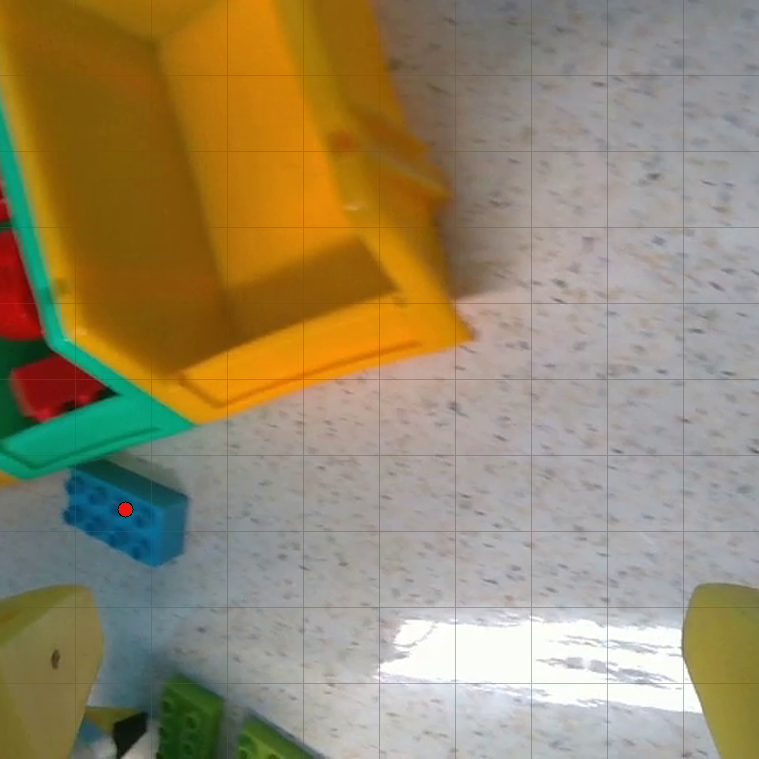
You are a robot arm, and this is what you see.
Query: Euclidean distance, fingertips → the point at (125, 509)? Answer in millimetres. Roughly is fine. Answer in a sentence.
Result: The point at (125, 509) lies roughly 236mm from the fingertips.
